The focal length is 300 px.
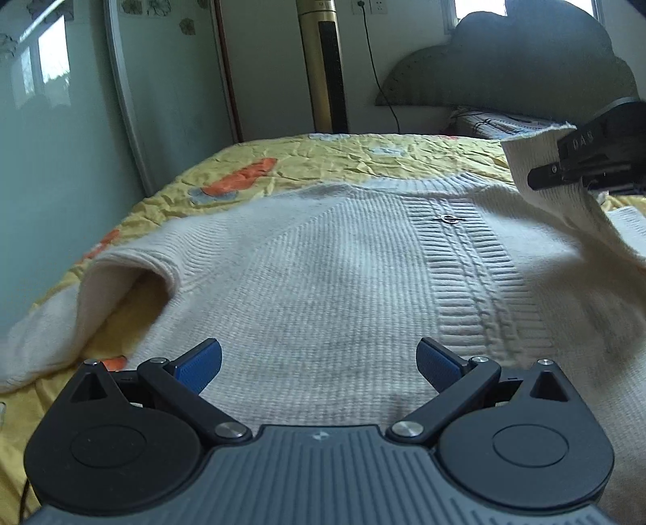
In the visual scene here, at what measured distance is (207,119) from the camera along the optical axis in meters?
1.192

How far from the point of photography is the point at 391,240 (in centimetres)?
27.9

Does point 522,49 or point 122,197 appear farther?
point 522,49

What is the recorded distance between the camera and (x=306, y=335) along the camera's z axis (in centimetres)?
19.2

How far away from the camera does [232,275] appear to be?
24.1 centimetres

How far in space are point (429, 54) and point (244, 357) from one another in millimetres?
1508

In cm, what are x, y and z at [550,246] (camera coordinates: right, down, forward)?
(23.9, -2.2, 24.6)

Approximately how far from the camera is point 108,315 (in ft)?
0.734

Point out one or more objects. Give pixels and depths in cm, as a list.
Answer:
- sweater [323,291]: 22.5 cm

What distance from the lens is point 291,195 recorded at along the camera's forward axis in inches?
14.88

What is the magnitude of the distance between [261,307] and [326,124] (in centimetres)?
93.9

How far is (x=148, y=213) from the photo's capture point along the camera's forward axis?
0.409 m

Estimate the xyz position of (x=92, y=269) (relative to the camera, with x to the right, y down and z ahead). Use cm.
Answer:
(-17.7, 0.1, 18.6)

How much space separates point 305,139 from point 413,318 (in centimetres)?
61.7

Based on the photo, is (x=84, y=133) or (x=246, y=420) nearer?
(x=246, y=420)

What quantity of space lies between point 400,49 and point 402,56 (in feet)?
0.127

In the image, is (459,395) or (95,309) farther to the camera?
(95,309)

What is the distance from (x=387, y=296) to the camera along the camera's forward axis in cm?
21.3
